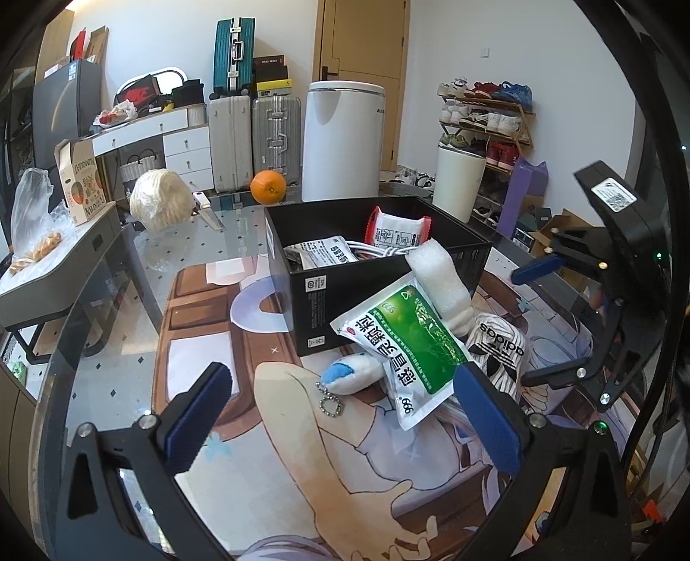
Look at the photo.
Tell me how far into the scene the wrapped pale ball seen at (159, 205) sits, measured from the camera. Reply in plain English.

The wrapped pale ball seen at (159, 205) sits about 0.323 m away.

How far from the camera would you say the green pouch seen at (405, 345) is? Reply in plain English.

That's 0.152 m.

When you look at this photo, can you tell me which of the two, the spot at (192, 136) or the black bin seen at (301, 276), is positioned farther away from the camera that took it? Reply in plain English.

It's the spot at (192, 136).

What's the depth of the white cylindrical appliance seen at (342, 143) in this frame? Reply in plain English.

0.376 m, roughly.

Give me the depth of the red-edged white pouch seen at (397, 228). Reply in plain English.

About 0.267 m from the camera.

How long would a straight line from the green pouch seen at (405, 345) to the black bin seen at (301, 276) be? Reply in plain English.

About 0.073 m apart.

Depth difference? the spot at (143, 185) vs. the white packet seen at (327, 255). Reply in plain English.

Around 0.065 m, I think.

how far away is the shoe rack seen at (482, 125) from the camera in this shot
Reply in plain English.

It's roughly 1.239 m from the lens.

